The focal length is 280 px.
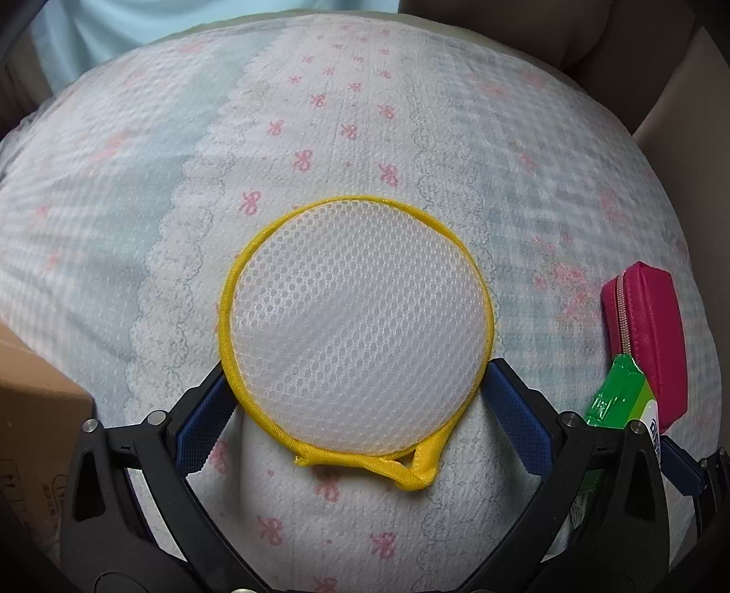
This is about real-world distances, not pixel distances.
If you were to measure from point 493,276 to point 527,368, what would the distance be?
4.9 cm

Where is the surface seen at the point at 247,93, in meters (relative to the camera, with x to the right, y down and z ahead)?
(-0.094, -0.148, 0.173)

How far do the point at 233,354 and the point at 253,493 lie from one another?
6.3 centimetres

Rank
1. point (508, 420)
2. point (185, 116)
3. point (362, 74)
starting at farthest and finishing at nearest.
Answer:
point (362, 74), point (185, 116), point (508, 420)

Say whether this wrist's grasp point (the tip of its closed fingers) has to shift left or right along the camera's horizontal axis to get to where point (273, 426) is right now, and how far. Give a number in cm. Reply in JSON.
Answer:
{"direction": "left", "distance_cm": 3.3}

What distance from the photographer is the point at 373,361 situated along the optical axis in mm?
95

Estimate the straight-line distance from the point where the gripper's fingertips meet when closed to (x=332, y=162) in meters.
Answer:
0.104

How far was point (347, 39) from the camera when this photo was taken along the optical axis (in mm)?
223

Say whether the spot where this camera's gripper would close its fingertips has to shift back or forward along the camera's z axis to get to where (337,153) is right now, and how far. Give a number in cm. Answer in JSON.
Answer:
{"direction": "forward", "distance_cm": 2.0}

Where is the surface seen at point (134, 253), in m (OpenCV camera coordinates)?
(-0.130, -0.015, 0.117)

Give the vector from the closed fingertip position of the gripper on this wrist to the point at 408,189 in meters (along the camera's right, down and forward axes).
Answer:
(0.023, -0.083, 0.015)

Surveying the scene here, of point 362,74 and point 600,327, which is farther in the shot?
point 362,74

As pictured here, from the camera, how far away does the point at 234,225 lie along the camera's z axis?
0.128m

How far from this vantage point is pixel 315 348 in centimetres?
9.4

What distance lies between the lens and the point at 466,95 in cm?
19.5

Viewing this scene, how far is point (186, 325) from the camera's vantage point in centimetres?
10.9

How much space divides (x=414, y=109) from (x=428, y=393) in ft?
0.607

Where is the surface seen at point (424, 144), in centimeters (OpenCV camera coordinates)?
(3.7, -8.6, 16.2)

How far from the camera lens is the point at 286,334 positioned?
95 mm

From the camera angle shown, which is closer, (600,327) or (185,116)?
(600,327)

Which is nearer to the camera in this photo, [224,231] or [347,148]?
[224,231]

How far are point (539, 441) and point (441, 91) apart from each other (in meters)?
0.246

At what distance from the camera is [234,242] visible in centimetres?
12.5

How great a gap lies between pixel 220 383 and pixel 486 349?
103 mm

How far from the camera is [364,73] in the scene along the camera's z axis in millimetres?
192

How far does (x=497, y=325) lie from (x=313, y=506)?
0.116 m

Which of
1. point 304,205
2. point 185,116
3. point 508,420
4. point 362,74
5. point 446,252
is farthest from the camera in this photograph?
point 362,74
